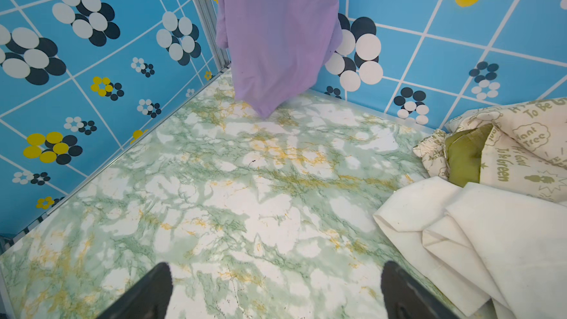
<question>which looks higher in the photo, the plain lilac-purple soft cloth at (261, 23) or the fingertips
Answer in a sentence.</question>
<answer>In the photo, the plain lilac-purple soft cloth at (261, 23) appears higher than the fingertips.</answer>
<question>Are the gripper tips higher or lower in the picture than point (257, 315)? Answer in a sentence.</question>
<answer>In the picture, the gripper tips appear higher than point (257, 315).</answer>
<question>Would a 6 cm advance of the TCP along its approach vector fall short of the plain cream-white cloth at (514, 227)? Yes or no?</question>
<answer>yes</answer>
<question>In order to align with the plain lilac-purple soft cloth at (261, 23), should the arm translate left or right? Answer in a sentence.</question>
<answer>Relative to my fingers, the plain lilac-purple soft cloth at (261, 23) is on my left.</answer>
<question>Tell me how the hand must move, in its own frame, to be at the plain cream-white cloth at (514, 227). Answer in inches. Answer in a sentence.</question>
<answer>The gripper should go 11.9 in to the right, 4.5 in down and 5.3 in forward.</answer>
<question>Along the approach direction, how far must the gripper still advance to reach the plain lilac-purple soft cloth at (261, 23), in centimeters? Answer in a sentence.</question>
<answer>The along-axis distance from the fingertips to the plain lilac-purple soft cloth at (261, 23) works out to 41.0 cm.</answer>
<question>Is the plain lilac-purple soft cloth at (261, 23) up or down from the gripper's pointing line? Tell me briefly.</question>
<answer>It's up.</answer>
